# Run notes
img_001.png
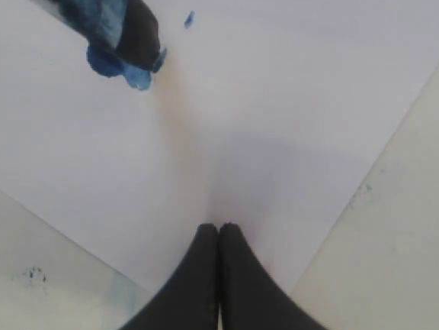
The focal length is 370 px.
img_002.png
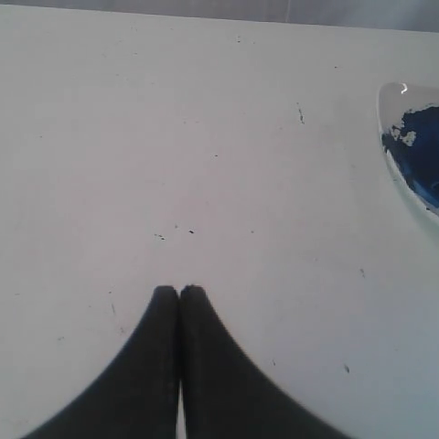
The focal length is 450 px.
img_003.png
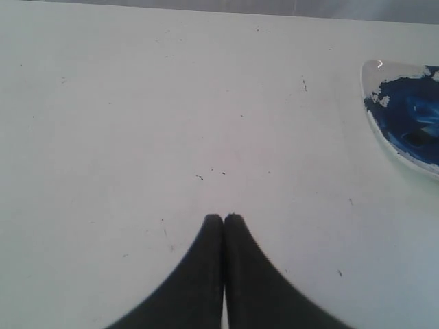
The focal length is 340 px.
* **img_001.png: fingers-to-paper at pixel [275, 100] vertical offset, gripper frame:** 4.1 cm up
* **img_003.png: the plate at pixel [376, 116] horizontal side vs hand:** right
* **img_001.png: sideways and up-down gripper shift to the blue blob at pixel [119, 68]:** 3.4 cm to the left; 5.3 cm up
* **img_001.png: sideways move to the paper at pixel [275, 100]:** 2.1 cm to the right
